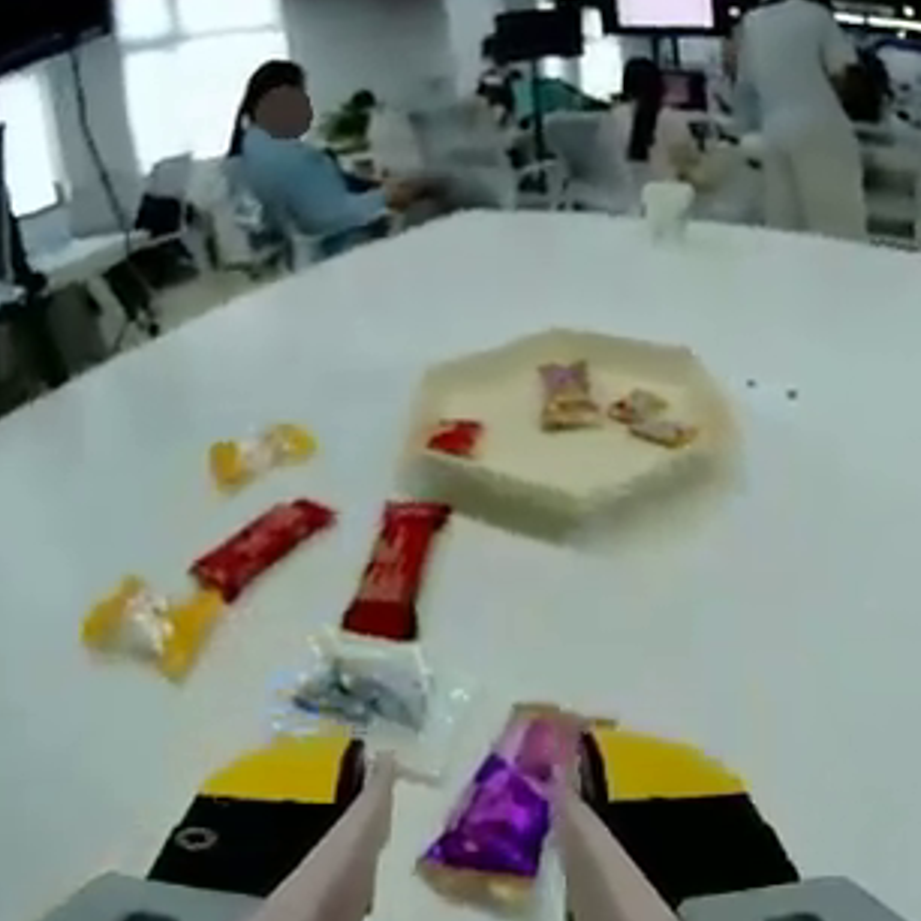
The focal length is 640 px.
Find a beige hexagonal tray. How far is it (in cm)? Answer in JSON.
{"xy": [561, 495], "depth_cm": 31.6}
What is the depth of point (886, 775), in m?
0.177
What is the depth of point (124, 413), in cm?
54.3
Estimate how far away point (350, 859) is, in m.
0.066
